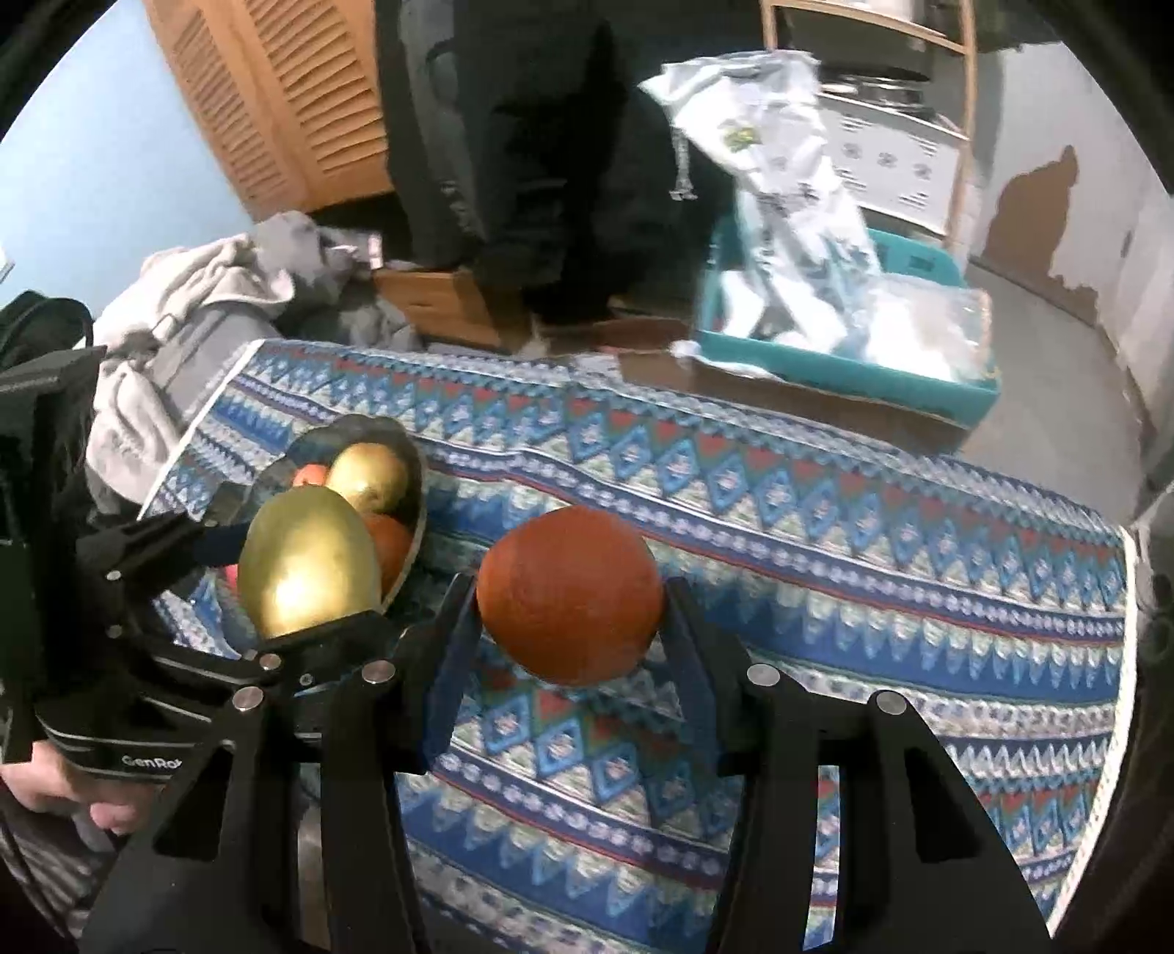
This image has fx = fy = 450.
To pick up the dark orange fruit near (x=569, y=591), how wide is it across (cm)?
4.3

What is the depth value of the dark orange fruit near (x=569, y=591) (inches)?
3.9

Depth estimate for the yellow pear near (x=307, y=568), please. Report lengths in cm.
13.7

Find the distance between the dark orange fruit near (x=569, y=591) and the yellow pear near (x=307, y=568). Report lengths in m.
0.099

